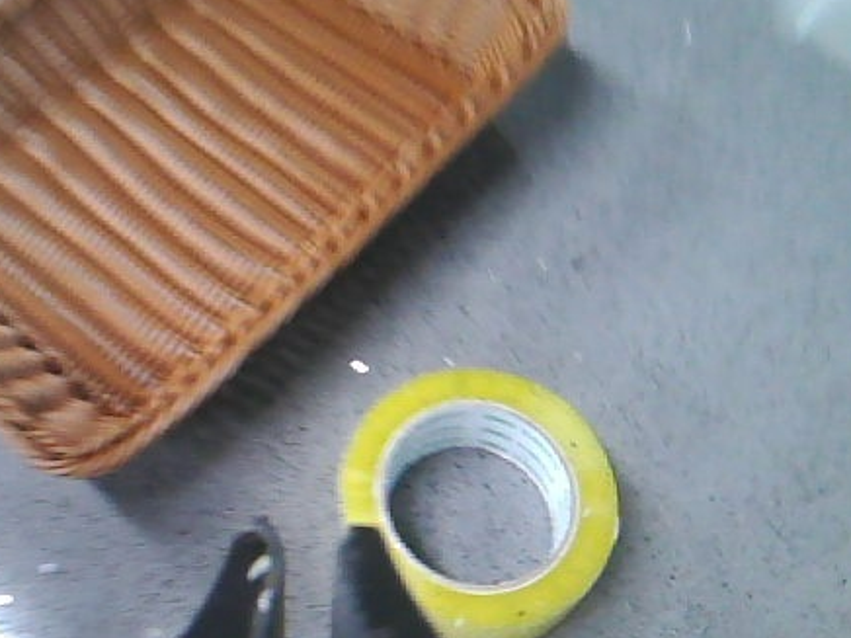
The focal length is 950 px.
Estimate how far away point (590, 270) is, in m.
0.475
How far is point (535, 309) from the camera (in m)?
0.469
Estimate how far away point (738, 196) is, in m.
0.484
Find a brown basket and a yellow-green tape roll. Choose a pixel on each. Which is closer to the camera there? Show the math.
Brown basket: at (114, 176), depth ≈ 51.0 cm
Yellow-green tape roll: at (504, 414), depth ≈ 40.4 cm
Depths: 40.4 < 51.0
Closer: yellow-green tape roll
